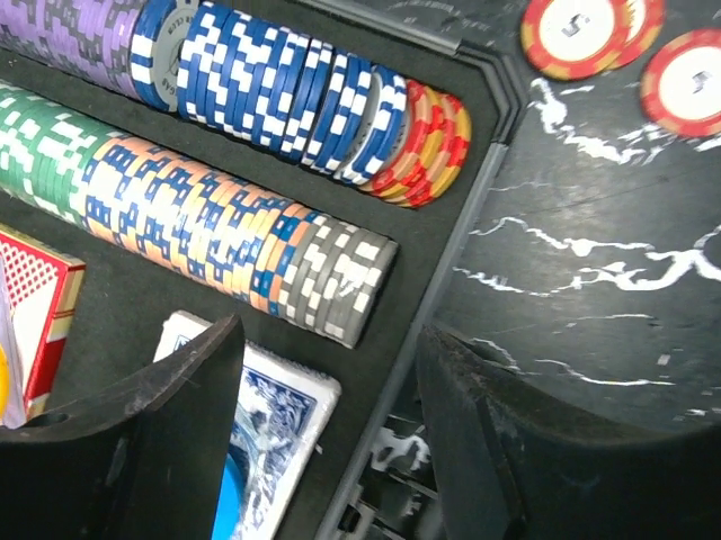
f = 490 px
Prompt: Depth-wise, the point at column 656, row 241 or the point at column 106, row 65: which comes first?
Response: the point at column 106, row 65

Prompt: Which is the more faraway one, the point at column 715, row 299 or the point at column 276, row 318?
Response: the point at column 715, row 299

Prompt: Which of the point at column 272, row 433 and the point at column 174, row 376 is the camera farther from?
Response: the point at column 272, row 433

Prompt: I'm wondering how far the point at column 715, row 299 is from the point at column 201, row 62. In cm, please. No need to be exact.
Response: around 21cm

